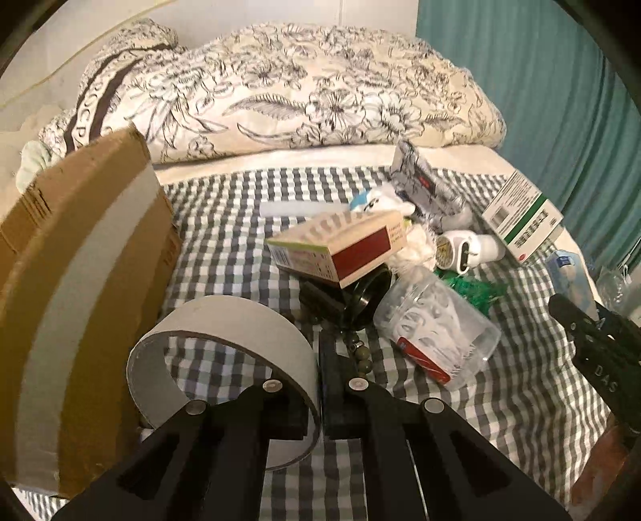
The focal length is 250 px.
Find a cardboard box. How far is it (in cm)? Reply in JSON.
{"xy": [335, 248], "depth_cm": 15.1}
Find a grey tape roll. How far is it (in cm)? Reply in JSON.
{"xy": [243, 324], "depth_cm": 8.1}
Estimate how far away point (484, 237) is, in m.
0.226
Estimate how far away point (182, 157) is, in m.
0.363
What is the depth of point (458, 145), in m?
0.439
